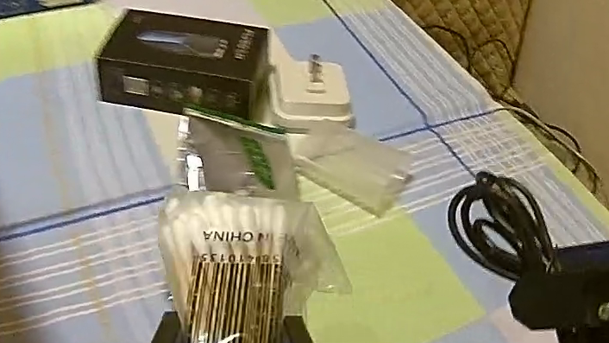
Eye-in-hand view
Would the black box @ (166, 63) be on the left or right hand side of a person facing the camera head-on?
right
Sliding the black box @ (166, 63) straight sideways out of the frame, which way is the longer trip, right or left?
right
